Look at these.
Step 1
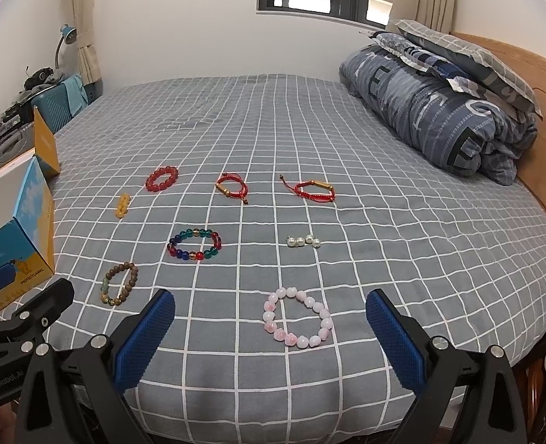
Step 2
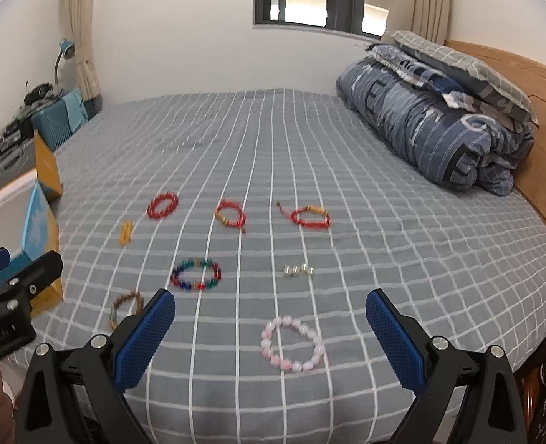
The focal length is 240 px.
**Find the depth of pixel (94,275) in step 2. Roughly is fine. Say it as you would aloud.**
two hundred ninety-one millimetres

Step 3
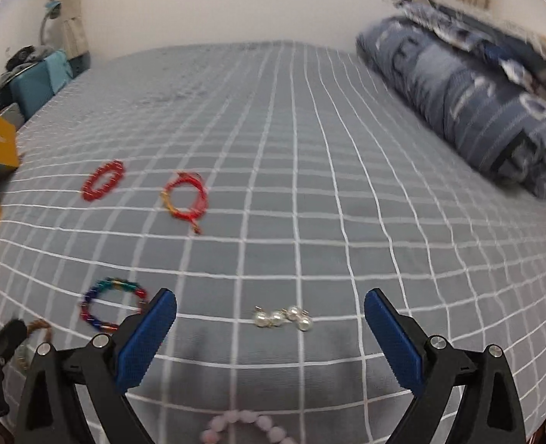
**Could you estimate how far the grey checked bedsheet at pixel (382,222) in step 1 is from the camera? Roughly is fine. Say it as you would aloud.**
three hundred fifty millimetres

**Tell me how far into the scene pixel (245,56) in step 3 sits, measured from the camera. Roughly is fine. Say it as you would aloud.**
seven hundred fifty-two millimetres

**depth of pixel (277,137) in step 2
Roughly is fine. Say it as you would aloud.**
seven hundred seventy-one millimetres

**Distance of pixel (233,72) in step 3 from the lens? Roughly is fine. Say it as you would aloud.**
six hundred fifty-six millimetres

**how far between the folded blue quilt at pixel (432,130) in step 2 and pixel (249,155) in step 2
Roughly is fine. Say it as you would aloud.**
five hundred twenty-five millimetres

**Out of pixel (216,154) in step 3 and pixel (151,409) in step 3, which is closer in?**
pixel (151,409) in step 3

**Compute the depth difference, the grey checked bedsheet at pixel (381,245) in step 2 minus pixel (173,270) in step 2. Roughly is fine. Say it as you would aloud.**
fifty-five millimetres

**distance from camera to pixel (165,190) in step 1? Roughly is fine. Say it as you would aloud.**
three hundred ninety-two millimetres

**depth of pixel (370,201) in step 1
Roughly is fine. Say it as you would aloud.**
three hundred eighty-nine millimetres

